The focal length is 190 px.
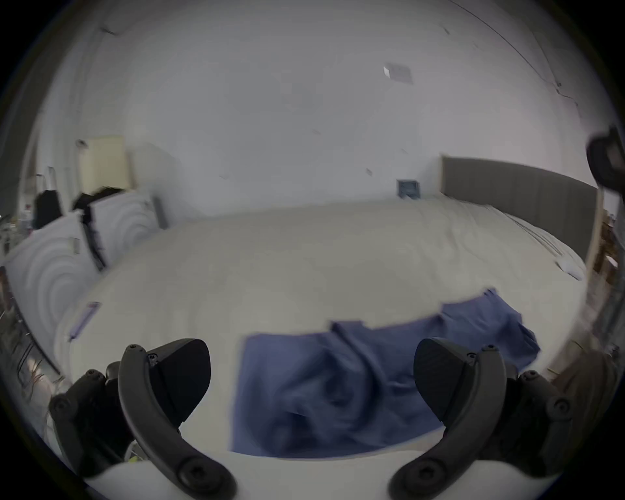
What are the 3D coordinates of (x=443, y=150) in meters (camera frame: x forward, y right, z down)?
(1.068, 1.024, -0.784)

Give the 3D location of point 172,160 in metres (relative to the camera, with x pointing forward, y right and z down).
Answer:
(1.014, -1.057, -0.674)

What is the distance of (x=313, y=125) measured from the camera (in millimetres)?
1011

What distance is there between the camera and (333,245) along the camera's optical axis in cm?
49.7

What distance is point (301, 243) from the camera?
1.743 feet

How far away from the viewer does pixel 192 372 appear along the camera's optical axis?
0.195 ft

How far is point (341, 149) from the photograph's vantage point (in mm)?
1082

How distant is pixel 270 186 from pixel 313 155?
1.138 feet

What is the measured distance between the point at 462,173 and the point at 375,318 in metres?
1.24

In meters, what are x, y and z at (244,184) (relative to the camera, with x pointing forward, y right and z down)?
(1.142, -0.458, -0.450)

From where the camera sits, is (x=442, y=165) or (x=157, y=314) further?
(x=442, y=165)

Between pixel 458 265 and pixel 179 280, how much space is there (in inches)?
26.44

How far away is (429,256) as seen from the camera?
392mm

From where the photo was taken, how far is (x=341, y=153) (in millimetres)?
1093

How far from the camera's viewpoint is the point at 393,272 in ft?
1.17

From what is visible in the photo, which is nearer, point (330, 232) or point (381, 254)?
point (381, 254)

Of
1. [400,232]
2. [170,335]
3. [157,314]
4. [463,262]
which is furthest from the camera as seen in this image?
[400,232]

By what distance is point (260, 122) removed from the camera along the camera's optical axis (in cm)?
98.0

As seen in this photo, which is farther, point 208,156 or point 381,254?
point 208,156

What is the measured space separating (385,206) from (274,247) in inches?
25.92

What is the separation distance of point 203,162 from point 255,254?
3.414 ft

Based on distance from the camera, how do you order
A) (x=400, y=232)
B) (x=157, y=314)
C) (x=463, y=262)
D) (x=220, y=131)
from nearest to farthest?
(x=157, y=314), (x=463, y=262), (x=400, y=232), (x=220, y=131)

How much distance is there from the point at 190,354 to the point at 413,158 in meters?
1.49
